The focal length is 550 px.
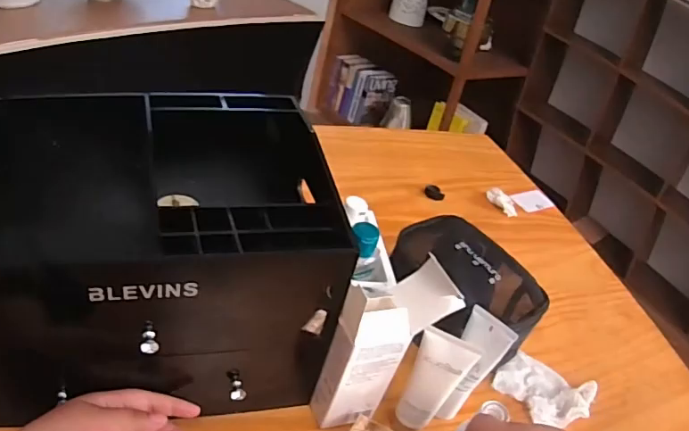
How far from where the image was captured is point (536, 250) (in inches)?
31.81

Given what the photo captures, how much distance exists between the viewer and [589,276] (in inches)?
31.14

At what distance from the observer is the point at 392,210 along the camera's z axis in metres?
0.750

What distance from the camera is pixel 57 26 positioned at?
72.56 inches

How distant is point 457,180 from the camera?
2.949ft

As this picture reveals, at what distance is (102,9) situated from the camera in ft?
6.520

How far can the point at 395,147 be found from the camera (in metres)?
0.951

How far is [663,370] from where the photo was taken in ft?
2.112

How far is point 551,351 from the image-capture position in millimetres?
641
